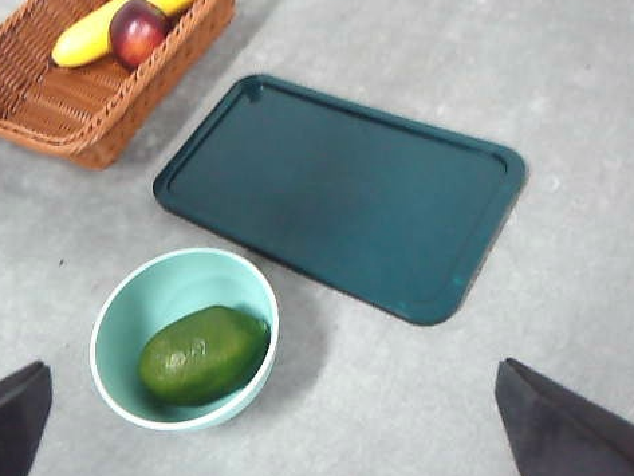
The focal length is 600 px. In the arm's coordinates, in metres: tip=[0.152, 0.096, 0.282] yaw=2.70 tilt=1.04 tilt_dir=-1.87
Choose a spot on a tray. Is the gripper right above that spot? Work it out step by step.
Tray: pixel (343, 193)
Where the gripper would land: below the image
Offset right in the image ≈ -0.003 m
Offset up in the image ≈ 0.260 m
Image right, in the arm's axes = (cos(yaw), sin(yaw)) = (cos(2.70), sin(2.70)) = (-0.904, 0.427)
Image up, in the arm's axes = (-sin(yaw), cos(yaw)) = (-0.427, -0.904)
Move = offset right * image right + offset up * image up = -0.003 * (-0.904, 0.427) + 0.260 * (-0.427, -0.904) = (-0.108, -0.236) m
Target = tip + move = (0.152, 0.096) + (-0.108, -0.236) = (0.044, -0.140) m
Length of the move = sqrt((-0.108)^2 + (-0.236)^2) = 0.260 m
Lined up (within 0.02 m)? 0.260 >= 0.02, so no
